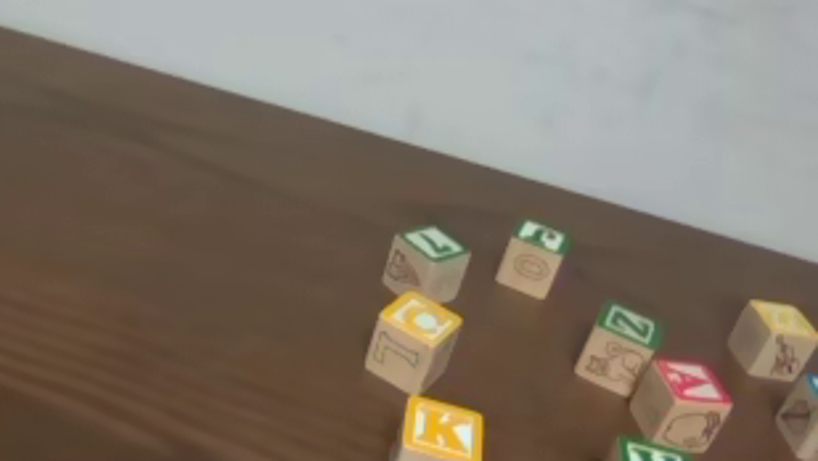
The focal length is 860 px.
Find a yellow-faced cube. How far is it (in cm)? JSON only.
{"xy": [414, 335], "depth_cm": 37.4}
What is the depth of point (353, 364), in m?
0.394
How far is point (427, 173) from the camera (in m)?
0.589
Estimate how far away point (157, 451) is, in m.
0.323
